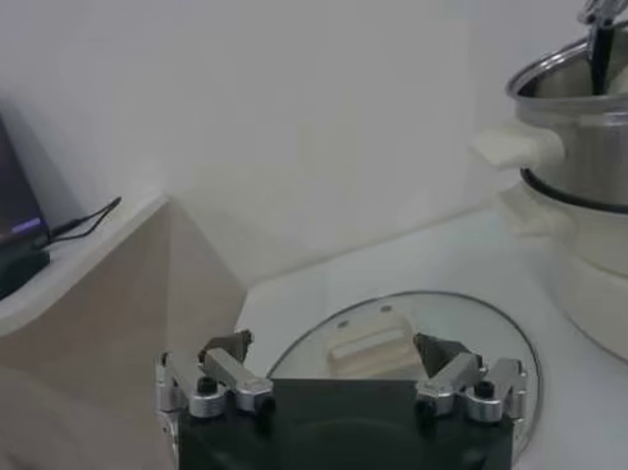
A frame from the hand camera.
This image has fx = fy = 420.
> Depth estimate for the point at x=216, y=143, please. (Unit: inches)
25.7 in
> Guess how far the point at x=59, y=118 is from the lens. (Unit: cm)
66.3 cm
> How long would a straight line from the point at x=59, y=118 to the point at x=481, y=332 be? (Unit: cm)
68.2 cm
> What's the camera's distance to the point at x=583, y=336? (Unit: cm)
37.1 cm
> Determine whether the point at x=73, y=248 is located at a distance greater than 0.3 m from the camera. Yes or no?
yes
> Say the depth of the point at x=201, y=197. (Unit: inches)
27.2 in
